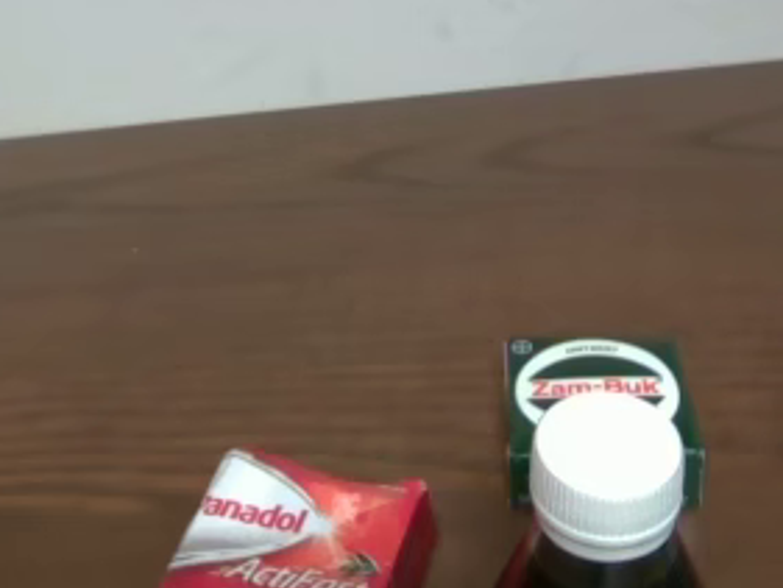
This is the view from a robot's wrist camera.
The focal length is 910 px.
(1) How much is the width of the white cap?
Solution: Approximately 0.029m
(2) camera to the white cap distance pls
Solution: Approximately 0.175m
